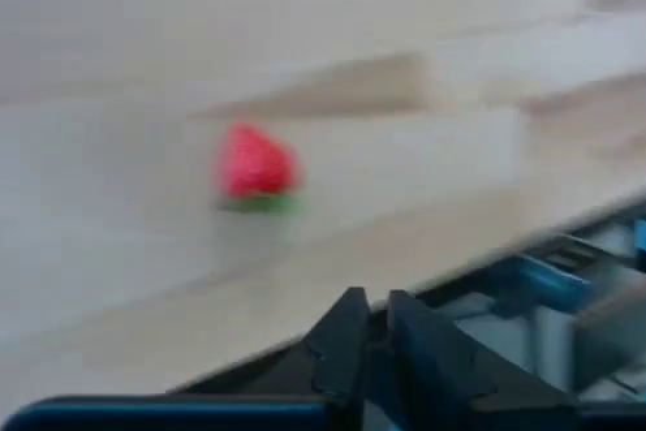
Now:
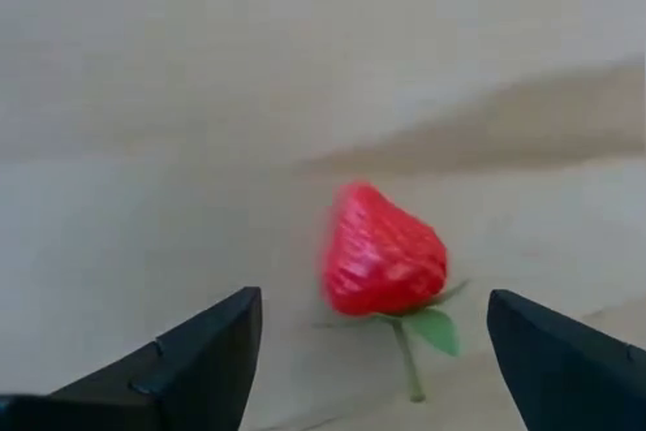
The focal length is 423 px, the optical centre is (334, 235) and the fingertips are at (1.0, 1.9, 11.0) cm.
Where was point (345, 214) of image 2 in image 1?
[229, 142]
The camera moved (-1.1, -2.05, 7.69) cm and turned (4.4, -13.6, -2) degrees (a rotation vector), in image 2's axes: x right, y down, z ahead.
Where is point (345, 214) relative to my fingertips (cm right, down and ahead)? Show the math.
Same point in image 1: (229, 142)
Lens distortion: small
Corrected for the turn = (229, 142) rotated by (-4.4, 13.6, 2) degrees = (335, 176)
Shift in y = 176 - 214 = -38 px
Pixels from centre = 176 - 235 = -59 px
Depth = (focal length × move down - pixels from centre × move ahead) / shift = (423 × (-2.05) - (-59) × 7.69) / (-38) = (-867.15 - (-453.71)) / (-38) = -413.44 / (-38) = 10.9 cm
Right of the camera = (x - centre x) × depth / focal length = (345 - 334) × 10.9 / 423 = 0.3 cm
Down from the camera = (y - centre y) × depth / focal length = (214 - 235) × 10.9 / 423 = -0.5 cm
From the fingertips = (right, down, depth) - fingertips = (0.3, -0.5, 10.9) - (1.0, 1.9, 11.0) = (-0.7, -2.4, -0.1) cm
If I closed now, would that point be between the fingertips? no
